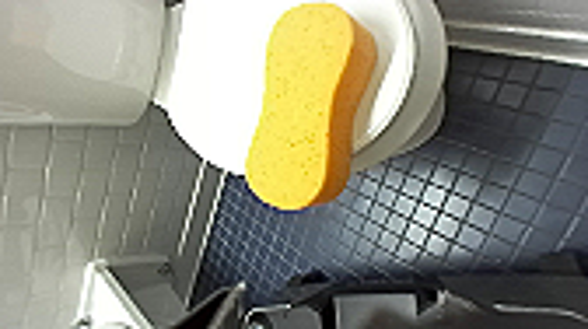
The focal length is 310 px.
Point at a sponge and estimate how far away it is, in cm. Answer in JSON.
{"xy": [320, 47], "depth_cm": 32.2}
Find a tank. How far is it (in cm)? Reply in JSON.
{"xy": [82, 43], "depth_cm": 57.4}
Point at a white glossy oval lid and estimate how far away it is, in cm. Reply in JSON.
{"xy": [211, 99], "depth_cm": 54.3}
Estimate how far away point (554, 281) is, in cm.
47.0
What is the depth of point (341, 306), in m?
0.637
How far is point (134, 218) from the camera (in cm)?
98.8
